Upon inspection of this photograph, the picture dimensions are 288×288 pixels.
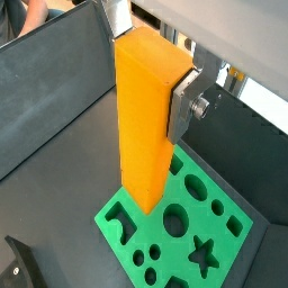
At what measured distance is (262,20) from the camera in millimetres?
57

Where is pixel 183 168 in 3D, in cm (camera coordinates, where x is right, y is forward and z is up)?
(9.9, 40.3, -4.2)

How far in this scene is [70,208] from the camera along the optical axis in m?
0.42

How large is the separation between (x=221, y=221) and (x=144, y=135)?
288 mm

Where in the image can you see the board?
(180, 231)

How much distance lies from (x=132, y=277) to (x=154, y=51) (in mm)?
295

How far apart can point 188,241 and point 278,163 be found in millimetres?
216

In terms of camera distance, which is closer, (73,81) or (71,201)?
(71,201)

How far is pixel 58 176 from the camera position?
0.45m

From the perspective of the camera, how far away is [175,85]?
106mm

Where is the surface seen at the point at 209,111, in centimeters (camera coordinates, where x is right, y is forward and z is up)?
(16.4, 41.5, 5.9)

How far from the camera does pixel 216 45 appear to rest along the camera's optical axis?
0.231 feet

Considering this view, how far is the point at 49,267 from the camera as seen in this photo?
0.36m

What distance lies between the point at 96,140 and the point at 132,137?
1.193 feet

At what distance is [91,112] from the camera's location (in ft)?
1.80

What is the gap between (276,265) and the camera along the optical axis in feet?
1.08

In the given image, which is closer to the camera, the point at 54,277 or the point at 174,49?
the point at 174,49

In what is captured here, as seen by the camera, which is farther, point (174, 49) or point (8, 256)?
point (8, 256)
